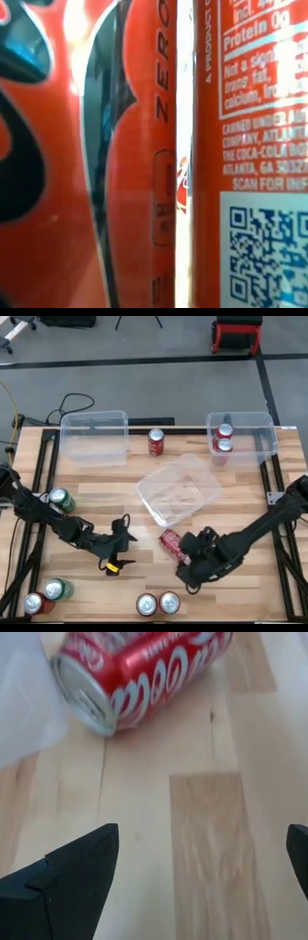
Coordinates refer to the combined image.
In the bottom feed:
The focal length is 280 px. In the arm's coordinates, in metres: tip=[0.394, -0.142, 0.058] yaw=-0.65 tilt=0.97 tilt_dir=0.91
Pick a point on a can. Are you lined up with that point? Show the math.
Can: at (140, 679)
Where the gripper would land if lowered vertically: (194, 876)
Gap right in the picture ≈ -0.031 m
Gap up in the picture ≈ 0.096 m
Picture right, in the arm's axes = (cos(yaw), sin(yaw)) = (cos(-0.65), sin(-0.65)) = (0.796, -0.605)
Picture up, in the arm's axes = (-sin(yaw), cos(yaw)) = (0.605, 0.796)
Move = gap right · picture right + gap up · picture up = -0.031 · (0.796, -0.605) + 0.096 · (0.605, 0.796) = (0.033, 0.095) m
Goal = tip + move = (0.394, -0.142) + (0.033, 0.095) = (0.427, -0.047) m
Distance to move = √(0.033² + 0.095²) = 0.101 m
Lined up (within 0.02 m)? 0.101 ≥ 0.02, so no
